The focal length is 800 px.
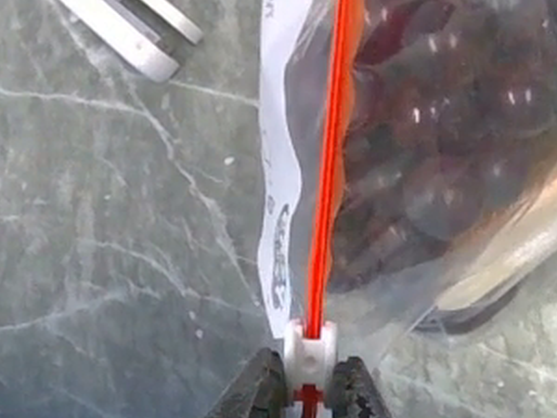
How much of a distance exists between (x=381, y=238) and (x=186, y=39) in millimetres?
294

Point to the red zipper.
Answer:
(331, 103)

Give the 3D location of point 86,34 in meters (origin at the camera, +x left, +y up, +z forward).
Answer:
(0.112, 0.102, 0.492)

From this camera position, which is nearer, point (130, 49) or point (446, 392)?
point (446, 392)

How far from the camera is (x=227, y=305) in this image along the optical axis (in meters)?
0.421

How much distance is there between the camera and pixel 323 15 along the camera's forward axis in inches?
7.50

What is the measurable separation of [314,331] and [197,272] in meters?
0.297

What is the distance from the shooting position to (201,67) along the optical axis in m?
0.459

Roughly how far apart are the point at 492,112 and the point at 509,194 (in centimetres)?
2.1

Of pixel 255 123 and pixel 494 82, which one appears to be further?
pixel 255 123

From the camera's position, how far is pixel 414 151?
0.195m

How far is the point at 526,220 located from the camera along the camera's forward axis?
208mm

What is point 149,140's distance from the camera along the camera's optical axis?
1.511 ft

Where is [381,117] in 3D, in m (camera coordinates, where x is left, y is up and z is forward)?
(-0.025, 0.022, 0.194)

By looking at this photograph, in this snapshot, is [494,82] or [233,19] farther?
[233,19]

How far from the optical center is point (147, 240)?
0.447 meters

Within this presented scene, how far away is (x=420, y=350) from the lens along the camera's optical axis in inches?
14.94

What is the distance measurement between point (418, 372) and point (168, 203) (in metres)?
0.166
